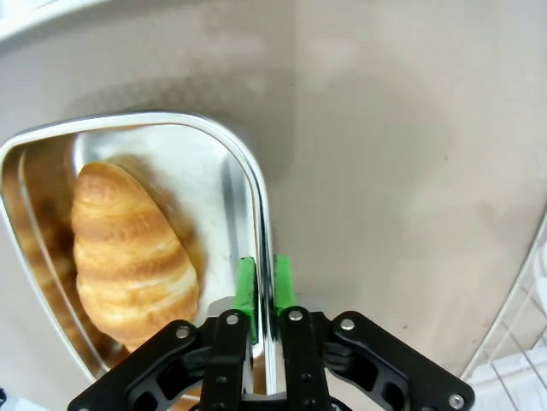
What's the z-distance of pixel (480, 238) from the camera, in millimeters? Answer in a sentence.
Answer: In this image, the depth of pixel (480, 238) is roughly 168 mm.
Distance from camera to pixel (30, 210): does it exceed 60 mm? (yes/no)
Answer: yes
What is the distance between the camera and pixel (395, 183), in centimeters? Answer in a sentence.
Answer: Pixel (395, 183) lies at roughly 15.5 cm from the camera.
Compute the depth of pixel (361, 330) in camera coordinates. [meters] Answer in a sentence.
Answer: Seen from the camera, pixel (361, 330) lies at a depth of 0.096 m.
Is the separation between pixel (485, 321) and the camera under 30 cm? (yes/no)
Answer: yes
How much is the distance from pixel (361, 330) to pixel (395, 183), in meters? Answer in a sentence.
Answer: Between pixel (361, 330) and pixel (395, 183), the distance is 0.087 m.
